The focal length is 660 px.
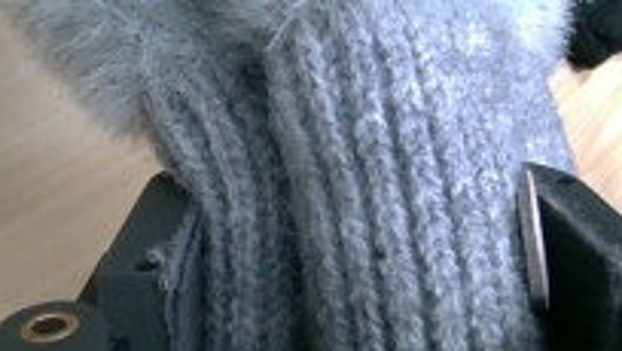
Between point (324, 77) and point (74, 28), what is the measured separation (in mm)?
34

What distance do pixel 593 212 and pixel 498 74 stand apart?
2.1cm

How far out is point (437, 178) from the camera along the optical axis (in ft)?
0.259

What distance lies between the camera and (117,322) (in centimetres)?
7.1

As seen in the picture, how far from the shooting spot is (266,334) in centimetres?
8.2

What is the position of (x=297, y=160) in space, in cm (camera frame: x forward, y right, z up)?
(8.1, -0.2, 0.2)

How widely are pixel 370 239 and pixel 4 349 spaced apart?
0.040 meters

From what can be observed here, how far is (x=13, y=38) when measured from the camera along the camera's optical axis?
0.200m

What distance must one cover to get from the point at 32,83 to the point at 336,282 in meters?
0.154

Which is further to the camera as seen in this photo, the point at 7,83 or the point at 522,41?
the point at 7,83

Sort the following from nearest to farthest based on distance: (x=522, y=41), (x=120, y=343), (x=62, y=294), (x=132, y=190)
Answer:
1. (x=120, y=343)
2. (x=522, y=41)
3. (x=62, y=294)
4. (x=132, y=190)

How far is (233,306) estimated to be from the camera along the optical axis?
0.082 metres

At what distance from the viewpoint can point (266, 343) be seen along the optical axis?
0.082m

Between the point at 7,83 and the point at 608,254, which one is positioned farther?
the point at 7,83

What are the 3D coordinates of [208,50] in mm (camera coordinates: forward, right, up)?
(89, -14, 17)

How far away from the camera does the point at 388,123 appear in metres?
0.080

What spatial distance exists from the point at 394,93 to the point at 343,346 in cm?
3.1

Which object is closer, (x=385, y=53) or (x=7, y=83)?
(x=385, y=53)

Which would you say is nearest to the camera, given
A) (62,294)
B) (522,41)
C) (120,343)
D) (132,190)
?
(120,343)

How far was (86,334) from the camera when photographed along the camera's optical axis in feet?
0.212

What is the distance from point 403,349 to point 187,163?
36mm

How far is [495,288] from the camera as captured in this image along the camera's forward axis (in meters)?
0.078

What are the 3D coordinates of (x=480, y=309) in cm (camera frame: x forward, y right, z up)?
(7.7, 1.9, -1.5)
